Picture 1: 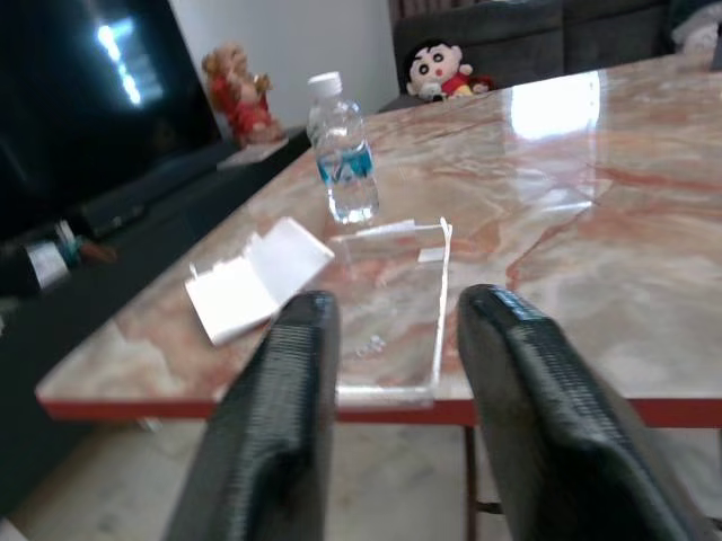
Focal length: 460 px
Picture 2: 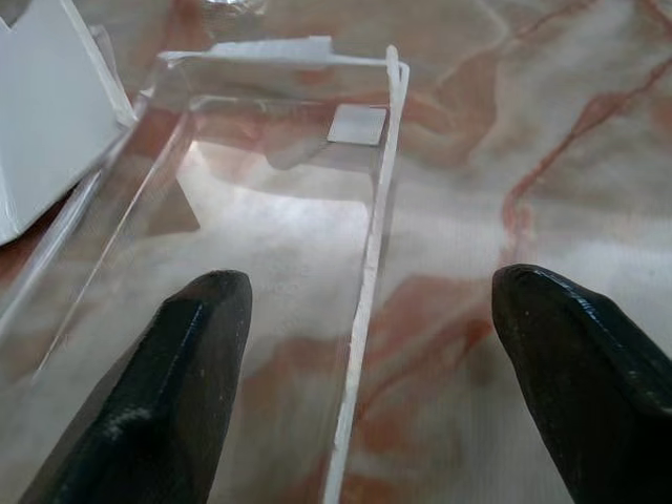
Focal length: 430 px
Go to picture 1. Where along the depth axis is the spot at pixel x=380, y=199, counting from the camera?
Measured from the camera, the spot at pixel x=380, y=199 is 51.1 centimeters away.
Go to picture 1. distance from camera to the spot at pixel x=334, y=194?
Looking through the camera, the spot at pixel x=334, y=194 is about 45.1 centimeters away.
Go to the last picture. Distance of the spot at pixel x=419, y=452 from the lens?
The spot at pixel x=419, y=452 sits 10.2 centimeters from the camera.
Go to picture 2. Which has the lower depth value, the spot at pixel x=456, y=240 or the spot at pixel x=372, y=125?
Comparing how far the spot at pixel x=456, y=240 and the spot at pixel x=372, y=125 are from the camera, the nearer is the spot at pixel x=456, y=240.
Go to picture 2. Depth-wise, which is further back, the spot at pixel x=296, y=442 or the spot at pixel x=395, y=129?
In terms of distance to the camera, between the spot at pixel x=296, y=442 and the spot at pixel x=395, y=129 the larger belongs to the spot at pixel x=395, y=129.
